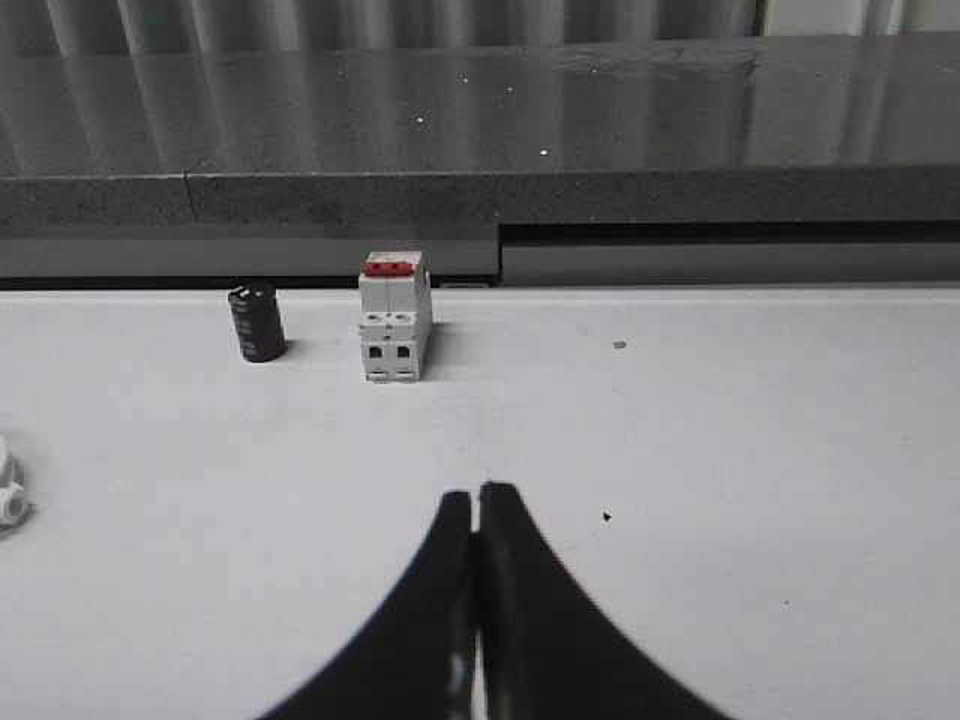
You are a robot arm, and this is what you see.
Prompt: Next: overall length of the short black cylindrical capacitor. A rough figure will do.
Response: 52 mm

